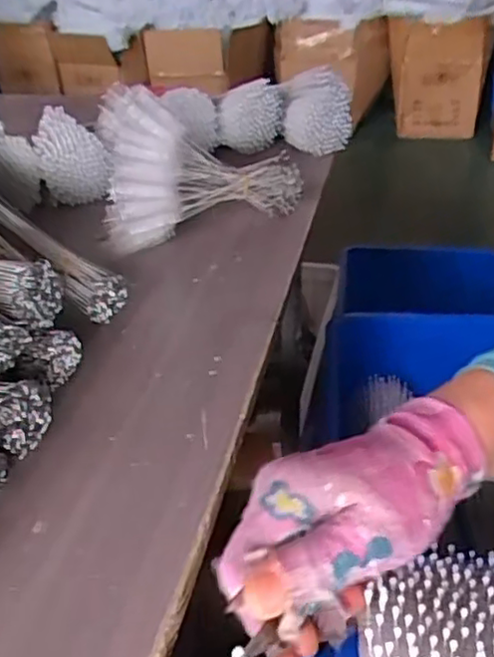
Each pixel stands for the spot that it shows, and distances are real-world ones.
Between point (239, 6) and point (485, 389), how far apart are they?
8.352ft

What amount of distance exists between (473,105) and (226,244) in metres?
2.106

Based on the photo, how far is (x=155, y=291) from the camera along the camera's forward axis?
626mm

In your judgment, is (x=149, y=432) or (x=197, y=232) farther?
(x=197, y=232)

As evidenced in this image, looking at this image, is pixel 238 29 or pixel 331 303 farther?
pixel 238 29

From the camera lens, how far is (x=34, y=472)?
1.461 ft

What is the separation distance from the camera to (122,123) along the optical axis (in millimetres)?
639

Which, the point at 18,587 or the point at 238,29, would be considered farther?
the point at 238,29

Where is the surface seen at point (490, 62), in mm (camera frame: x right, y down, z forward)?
(863, -942, 2390)

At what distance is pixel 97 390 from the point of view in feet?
1.685

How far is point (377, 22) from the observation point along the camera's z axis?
7.765 ft

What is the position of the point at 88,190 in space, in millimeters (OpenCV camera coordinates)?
(-190, -165, 811)

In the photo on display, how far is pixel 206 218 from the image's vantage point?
711mm

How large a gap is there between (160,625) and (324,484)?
0.492ft

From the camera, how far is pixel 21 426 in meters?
0.445

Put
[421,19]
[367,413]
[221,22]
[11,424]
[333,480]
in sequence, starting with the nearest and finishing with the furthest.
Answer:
[333,480] → [11,424] → [367,413] → [421,19] → [221,22]

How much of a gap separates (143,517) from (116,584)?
0.167ft

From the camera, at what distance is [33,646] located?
1.110ft

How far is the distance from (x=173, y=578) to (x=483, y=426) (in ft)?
0.639

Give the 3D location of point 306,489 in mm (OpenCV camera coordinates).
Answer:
(24, 65, 263)

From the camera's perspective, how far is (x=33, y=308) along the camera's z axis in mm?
488

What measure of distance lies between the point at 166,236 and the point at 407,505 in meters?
0.481

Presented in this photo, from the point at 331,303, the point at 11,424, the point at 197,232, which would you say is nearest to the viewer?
the point at 11,424
